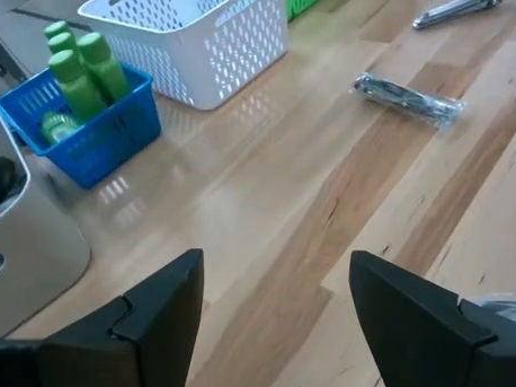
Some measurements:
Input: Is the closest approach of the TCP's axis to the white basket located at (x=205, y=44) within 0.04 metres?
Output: no
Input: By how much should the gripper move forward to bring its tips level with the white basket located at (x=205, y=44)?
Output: 9 inches
